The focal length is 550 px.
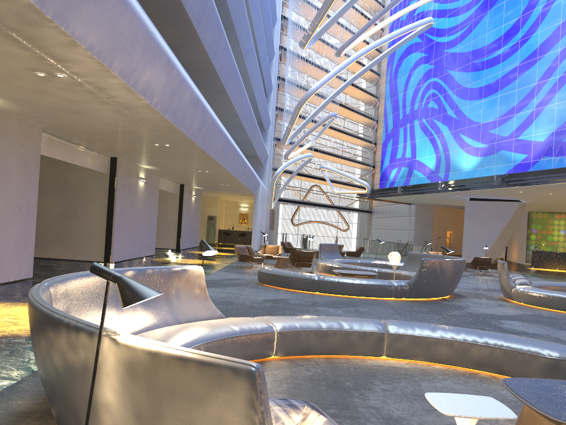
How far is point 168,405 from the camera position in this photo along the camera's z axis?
2.14m

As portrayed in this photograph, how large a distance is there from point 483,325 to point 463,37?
92.5 ft

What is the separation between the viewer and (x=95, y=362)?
2290 millimetres

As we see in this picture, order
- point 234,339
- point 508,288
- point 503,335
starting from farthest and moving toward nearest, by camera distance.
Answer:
point 508,288 → point 503,335 → point 234,339

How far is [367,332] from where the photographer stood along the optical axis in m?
6.39

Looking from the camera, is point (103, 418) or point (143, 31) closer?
point (103, 418)

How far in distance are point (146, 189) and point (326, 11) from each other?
9304 mm

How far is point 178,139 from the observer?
13.1 metres

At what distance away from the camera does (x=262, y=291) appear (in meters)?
12.5

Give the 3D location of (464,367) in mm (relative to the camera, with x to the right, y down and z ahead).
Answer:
(2050, 1756, 6187)

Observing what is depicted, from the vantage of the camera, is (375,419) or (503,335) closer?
(375,419)

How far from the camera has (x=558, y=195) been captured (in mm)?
29413

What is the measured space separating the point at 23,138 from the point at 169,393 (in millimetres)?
10837

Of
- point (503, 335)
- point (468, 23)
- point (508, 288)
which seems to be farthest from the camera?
point (468, 23)

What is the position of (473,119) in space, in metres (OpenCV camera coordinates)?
(11.04, -5.35, 32.01)

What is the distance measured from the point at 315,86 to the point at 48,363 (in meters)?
23.7

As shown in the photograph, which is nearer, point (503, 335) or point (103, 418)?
point (103, 418)

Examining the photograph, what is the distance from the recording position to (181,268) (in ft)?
19.9

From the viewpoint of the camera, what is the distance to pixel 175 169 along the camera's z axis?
2100 centimetres

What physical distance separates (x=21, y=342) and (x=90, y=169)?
1230 centimetres

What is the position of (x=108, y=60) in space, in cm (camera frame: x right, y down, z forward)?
(-228, -198, 713)

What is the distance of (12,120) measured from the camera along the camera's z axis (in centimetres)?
1097

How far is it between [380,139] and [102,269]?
59.9 metres
